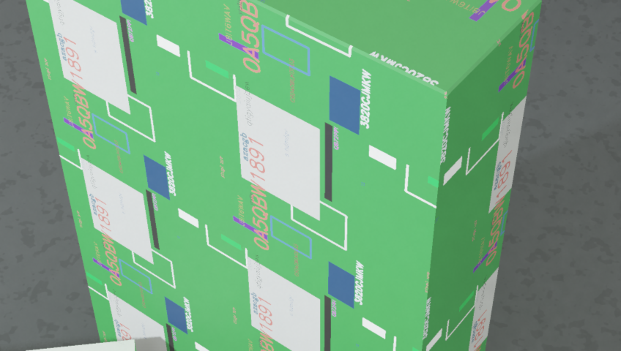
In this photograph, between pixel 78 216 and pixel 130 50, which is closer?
pixel 130 50

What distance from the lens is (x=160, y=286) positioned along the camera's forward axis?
1.788 ft

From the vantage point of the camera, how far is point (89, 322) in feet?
2.199

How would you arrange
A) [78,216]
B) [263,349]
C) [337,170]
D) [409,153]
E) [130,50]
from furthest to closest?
[78,216], [263,349], [130,50], [337,170], [409,153]

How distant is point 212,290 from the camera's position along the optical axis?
517mm

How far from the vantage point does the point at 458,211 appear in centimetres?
40.8

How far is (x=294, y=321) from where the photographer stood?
489 mm

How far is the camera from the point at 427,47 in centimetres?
36.7

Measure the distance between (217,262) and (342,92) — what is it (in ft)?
0.457

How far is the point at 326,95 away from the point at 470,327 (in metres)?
0.138

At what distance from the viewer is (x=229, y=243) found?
484mm

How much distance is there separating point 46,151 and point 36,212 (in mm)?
50

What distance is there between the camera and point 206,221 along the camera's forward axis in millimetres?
485

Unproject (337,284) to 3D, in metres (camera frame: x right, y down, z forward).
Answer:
(0.010, 0.040, 0.452)

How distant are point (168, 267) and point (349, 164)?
152mm

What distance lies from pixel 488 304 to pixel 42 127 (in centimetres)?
37.8

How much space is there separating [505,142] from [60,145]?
201mm

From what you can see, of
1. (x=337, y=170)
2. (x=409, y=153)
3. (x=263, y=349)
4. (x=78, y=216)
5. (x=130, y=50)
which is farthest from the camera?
(x=78, y=216)

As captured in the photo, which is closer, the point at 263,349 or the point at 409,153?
the point at 409,153

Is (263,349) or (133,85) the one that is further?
(263,349)

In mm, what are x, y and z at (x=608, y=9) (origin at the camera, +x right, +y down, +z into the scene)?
(203, -113, 849)

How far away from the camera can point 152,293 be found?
1.819 ft

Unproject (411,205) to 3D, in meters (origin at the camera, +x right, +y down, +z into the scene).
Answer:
(0.032, 0.010, 0.396)
